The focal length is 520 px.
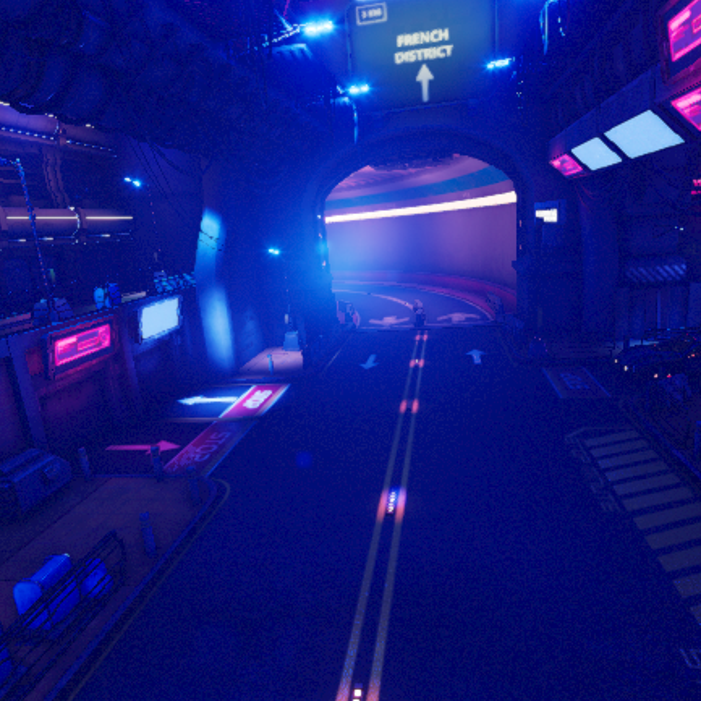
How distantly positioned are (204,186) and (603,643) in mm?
25986

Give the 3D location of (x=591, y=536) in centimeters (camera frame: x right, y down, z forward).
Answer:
(541, 418, 1155)

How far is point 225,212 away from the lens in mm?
26984

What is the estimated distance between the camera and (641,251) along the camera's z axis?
86.5 ft

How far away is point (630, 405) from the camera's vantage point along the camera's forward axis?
718 inches

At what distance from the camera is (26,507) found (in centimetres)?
1410

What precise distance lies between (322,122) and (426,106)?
5548 millimetres

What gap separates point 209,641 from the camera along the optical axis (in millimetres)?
9557

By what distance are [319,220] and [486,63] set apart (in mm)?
13753

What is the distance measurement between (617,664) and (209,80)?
1772cm

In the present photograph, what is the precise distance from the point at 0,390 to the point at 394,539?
12309 mm

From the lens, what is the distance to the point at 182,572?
11.6m

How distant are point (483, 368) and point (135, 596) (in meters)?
18.4

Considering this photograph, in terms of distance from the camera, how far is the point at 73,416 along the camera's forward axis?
19173 mm

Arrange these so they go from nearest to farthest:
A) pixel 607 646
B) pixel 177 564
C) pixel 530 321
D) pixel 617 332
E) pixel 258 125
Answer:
pixel 607 646, pixel 177 564, pixel 258 125, pixel 617 332, pixel 530 321

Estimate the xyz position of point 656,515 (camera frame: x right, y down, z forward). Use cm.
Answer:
(720, 388, 1210)

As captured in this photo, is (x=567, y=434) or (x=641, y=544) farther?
(x=567, y=434)

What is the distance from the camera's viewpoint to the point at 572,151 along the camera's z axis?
22.8 meters

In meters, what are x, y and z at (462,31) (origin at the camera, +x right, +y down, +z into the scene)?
(5.69, -16.25, 26.47)

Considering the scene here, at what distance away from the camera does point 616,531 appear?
11640 mm

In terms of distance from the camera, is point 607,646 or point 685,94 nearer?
point 607,646

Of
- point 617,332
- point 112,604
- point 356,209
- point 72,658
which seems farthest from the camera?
point 356,209

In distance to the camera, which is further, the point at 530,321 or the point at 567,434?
the point at 530,321
